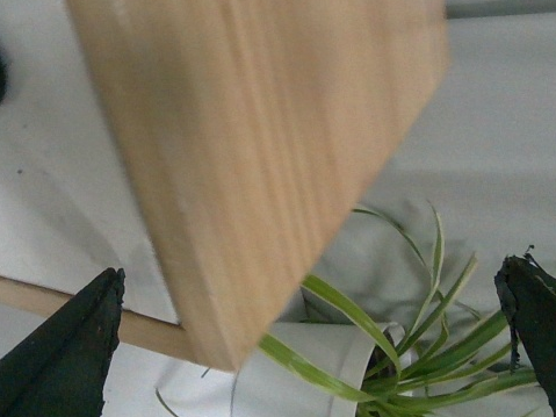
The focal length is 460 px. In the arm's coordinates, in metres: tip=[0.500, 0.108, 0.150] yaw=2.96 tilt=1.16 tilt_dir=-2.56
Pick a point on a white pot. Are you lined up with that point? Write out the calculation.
White pot: pixel (284, 402)
Spot straight below the gripper: (256, 271)
Error right in the picture: about 0.288 m
Error up in the picture: about -0.129 m
Picture right, in the arm's axes = (cos(yaw), sin(yaw)) = (cos(2.96), sin(2.96)) = (-0.984, 0.181)
Picture up, in the arm's axes = (-sin(yaw), cos(yaw)) = (-0.181, -0.984)
Move = error right * picture right + error up * picture up = 0.288 * (-0.984, 0.181) + (-0.129) * (-0.181, -0.984) = (-0.260, 0.179) m
New position = tip + move = (0.500, 0.108) + (-0.260, 0.179) = (0.240, 0.287) m
Distance to move = sqrt((-0.260)^2 + 0.179^2) = 0.316 m
Lined up (within 0.02 m)? 0.316 >= 0.02, so no
